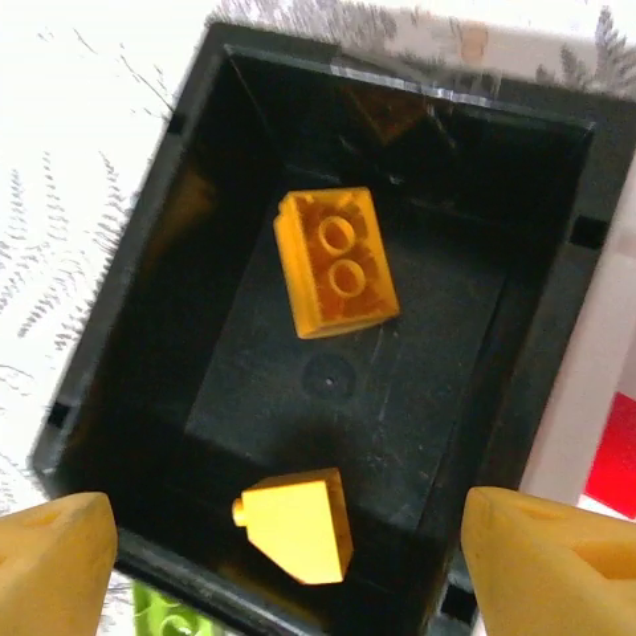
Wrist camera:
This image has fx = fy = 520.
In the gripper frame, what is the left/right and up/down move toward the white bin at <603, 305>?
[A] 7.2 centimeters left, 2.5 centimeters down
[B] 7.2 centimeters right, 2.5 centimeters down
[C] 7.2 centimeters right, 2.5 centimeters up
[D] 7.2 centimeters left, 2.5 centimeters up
C
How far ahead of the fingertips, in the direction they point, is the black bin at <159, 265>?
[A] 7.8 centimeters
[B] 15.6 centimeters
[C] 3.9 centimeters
A
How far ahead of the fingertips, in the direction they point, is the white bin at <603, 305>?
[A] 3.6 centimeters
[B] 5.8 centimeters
A
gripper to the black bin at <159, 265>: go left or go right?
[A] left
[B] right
A
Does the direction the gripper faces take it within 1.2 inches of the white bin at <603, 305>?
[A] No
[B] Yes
A
